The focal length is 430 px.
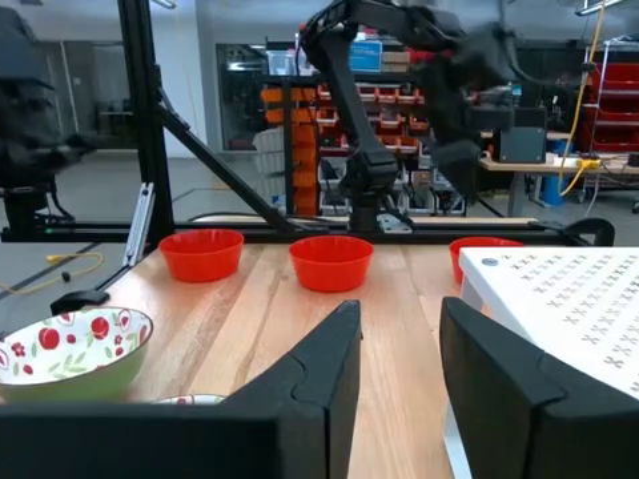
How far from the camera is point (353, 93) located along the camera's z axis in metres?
0.748

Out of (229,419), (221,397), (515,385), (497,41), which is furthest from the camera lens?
(497,41)

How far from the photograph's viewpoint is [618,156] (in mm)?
2445

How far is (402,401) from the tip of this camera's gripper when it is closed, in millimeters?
301

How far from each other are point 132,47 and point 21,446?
809 millimetres

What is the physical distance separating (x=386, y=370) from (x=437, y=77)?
0.399m

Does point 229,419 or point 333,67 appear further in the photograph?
point 333,67

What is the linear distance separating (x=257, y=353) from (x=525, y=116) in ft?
8.349

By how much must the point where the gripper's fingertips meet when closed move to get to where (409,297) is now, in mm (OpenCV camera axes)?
(103, 59, 466)

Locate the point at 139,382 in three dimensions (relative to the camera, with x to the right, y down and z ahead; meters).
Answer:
(-0.169, 0.135, 0.415)

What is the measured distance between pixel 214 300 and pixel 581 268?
1.533 ft

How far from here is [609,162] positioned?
7.747ft

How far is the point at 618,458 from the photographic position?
40 millimetres

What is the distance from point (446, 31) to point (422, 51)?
0.167 feet

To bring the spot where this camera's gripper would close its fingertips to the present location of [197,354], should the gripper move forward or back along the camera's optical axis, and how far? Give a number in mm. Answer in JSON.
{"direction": "forward", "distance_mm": 352}

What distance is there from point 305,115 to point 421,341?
2.822 meters

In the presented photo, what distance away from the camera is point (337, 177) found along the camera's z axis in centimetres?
281.8

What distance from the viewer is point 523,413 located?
0.192 ft

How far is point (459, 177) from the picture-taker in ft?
1.941

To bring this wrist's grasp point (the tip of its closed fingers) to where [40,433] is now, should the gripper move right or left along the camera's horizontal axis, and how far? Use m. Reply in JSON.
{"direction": "left", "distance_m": 0.042}

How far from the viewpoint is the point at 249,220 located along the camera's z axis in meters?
0.891

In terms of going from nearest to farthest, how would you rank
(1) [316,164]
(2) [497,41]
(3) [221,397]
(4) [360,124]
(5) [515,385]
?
(5) [515,385] → (3) [221,397] → (2) [497,41] → (4) [360,124] → (1) [316,164]

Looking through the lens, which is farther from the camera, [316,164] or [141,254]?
[316,164]

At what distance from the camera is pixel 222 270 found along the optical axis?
2.141 ft

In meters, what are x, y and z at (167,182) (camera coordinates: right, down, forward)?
(-0.275, -0.103, 0.804)

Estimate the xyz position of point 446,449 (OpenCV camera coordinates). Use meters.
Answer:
(0.098, 0.161, 0.319)

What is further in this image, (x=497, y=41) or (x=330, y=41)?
(x=330, y=41)
